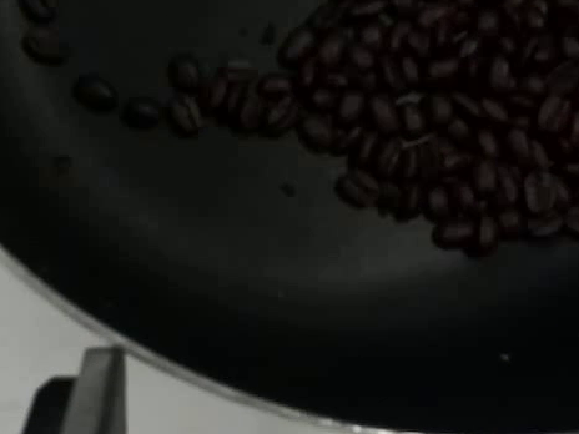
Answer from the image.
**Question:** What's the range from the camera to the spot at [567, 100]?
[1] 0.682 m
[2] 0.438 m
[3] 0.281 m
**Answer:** [3] 0.281 m

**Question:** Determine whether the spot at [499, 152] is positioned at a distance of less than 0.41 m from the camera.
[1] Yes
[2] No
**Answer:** [1] Yes

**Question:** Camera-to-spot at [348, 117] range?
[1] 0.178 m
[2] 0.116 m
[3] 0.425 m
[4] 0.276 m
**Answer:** [4] 0.276 m

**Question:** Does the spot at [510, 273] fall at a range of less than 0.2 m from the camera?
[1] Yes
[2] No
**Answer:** [2] No

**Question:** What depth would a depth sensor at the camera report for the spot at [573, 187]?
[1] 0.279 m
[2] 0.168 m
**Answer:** [1] 0.279 m

